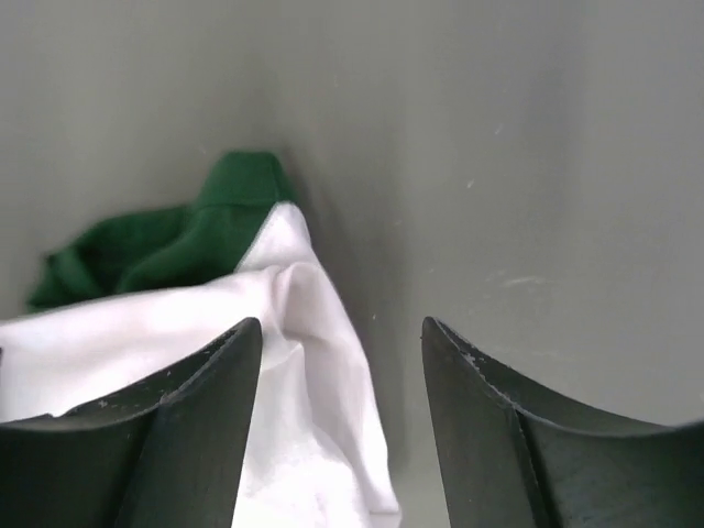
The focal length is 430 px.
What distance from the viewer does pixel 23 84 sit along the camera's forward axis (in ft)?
0.760

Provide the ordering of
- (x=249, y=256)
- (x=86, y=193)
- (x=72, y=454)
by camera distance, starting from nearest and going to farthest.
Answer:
(x=72, y=454), (x=249, y=256), (x=86, y=193)

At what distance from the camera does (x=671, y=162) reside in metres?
0.193

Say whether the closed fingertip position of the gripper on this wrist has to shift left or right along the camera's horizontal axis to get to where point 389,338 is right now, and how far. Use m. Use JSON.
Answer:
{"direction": "right", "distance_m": 0.023}

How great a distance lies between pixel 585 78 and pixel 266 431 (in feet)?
0.685

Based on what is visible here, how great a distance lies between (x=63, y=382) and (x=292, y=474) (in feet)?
0.403

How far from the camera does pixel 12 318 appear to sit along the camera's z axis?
253 mm

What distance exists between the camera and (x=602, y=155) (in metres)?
0.197

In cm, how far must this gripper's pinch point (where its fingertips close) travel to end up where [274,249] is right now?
6.1

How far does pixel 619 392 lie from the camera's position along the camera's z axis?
21.0 centimetres

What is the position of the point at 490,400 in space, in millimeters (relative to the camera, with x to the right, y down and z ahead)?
(26, 25, 81)

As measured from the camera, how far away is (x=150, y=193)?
231mm

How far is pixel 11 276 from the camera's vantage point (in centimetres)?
25.0

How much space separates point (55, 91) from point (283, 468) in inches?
8.95

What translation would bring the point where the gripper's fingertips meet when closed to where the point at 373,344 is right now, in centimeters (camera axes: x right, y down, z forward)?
(1.5, 2.0, 7.6)

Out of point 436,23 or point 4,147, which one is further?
point 4,147

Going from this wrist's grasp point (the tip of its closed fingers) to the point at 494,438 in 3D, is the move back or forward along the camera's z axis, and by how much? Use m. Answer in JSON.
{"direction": "back", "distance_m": 0.070}

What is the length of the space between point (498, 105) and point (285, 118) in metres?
0.103

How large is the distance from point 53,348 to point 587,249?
10.34 inches

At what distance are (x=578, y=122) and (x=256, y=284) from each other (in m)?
0.163

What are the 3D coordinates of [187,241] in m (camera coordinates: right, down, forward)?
(-0.075, -0.012, 0.196)

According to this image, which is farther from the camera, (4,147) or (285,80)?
(4,147)

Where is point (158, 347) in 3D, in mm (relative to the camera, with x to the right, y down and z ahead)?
(-90, 37, 199)

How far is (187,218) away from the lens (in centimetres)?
22.2

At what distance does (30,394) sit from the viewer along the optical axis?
210 millimetres

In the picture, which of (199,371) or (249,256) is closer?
(199,371)

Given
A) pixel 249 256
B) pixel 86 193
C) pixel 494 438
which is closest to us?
pixel 494 438
